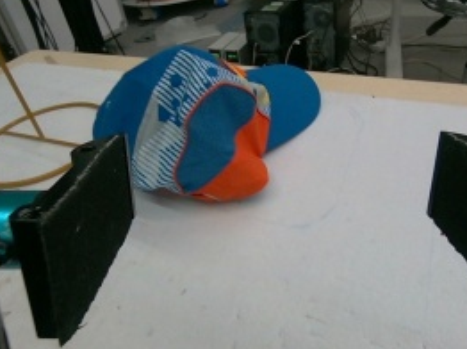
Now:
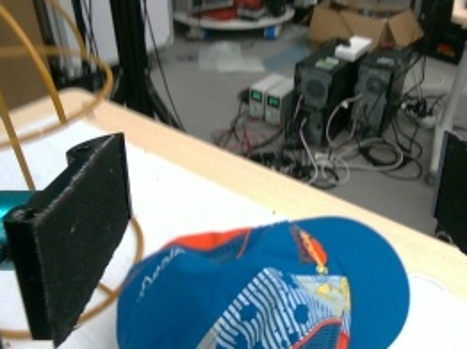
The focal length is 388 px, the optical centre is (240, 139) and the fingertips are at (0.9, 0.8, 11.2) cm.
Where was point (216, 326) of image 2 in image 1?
[155, 93]
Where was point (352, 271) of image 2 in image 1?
[270, 85]
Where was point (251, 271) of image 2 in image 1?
[172, 53]
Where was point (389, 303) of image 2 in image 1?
[303, 103]
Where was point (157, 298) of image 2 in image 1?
[116, 98]
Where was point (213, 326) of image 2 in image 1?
[152, 94]
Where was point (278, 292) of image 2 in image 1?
[193, 61]
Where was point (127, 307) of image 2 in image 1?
[101, 112]
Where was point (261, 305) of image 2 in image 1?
[183, 73]
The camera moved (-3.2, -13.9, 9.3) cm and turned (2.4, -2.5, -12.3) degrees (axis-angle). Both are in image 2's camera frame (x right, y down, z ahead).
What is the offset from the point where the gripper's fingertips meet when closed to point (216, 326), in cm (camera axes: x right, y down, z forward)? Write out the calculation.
Match in image 1: (155, 93)
Lens distortion: small
With the camera's turn undone = (155, 93) rotated by (-2.4, 2.5, 12.3) degrees = (183, 95)
Shift in y = 95 - 326 = -231 px
Pixels from centre = 95 - 139 = -44 px
Depth = (focal length * move down - pixels from centre * move ahead) / shift = (388 * (-13.9) - (-44) * 9.3) / (-231) = (-5393.2 - (-409.2)) / (-231) = -4984 / (-231) = 21.6 cm
Right of the camera = (x - centre x) * depth / focal length = (216 - 240) * 21.6 / 388 = -1.3 cm
Down from the camera = (y - centre y) * depth / focal length = (326 - 139) * 21.6 / 388 = 10.4 cm
Offset = (right, down, depth) - fingertips = (-1.3, 10.4, 21.6) - (0.9, 0.8, 11.2) = (-2.2, 9.6, 10.4) cm
Is that point where the fingertips would close? no
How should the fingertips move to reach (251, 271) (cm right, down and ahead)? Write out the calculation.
Match in image 1: (172, 53)
Lens distortion: small
With the camera's turn undone = (172, 53) rotated by (-2.4, 2.5, 12.3) degrees = (208, 60)
Shift in y = 60 - 271 = -211 px
Pixels from centre = 60 - 139 = -79 px
Depth = (focal length * move down - pixels from centre * move ahead) / shift = (388 * (-13.9) - (-79) * 9.3) / (-211) = (-5393.2 - (-734.7)) / (-211) = -4658.5 / (-211) = 22.1 cm
Right of the camera = (x - centre x) * depth / focal length = (251 - 240) * 22.1 / 388 = 0.6 cm
Down from the camera = (y - centre y) * depth / focal length = (271 - 139) * 22.1 / 388 = 7.5 cm
Offset = (right, down, depth) - fingertips = (0.6, 7.5, 22.1) - (0.9, 0.8, 11.2) = (-0.3, 6.7, 10.9) cm
Is that point where the fingertips would close? no
